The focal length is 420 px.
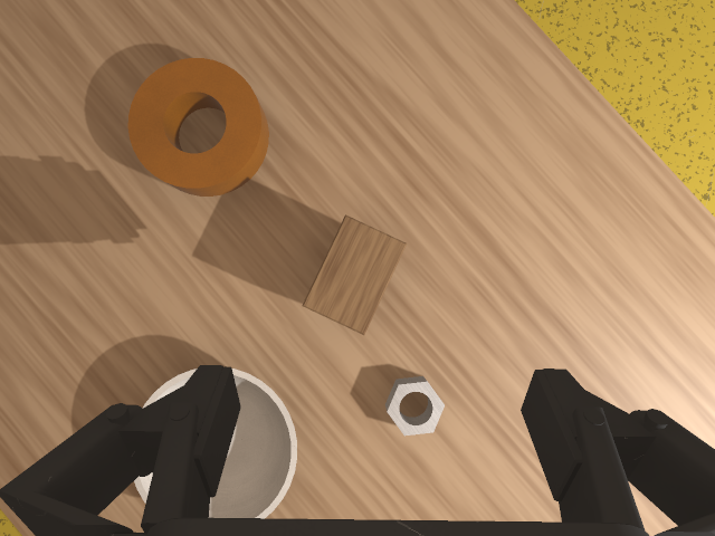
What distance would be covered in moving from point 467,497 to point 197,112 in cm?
25.6

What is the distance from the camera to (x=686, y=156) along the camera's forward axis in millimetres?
234

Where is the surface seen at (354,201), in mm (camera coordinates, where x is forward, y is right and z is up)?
(230, -2, 37)

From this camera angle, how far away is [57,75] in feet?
0.763

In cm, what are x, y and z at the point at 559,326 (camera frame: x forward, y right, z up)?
(22.8, 11.0, -3.2)

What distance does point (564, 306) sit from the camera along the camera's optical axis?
0.749 feet

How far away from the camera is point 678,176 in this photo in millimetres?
233

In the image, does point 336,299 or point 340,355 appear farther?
point 340,355

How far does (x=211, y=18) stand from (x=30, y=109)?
0.112 metres

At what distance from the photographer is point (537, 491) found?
22.3cm

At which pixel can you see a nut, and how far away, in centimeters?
(419, 421), 21.6 centimeters

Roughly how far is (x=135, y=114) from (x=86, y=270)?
0.088m

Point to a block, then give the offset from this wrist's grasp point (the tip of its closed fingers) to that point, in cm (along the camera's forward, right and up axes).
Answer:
[354,275], offset (6.7, -0.8, 3.2)

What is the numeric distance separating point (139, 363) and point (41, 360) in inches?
2.05

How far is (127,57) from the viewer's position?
0.233 metres

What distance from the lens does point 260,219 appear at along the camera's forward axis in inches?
9.04

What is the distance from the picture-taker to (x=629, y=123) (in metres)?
0.235

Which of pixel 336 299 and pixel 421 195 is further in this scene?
pixel 421 195
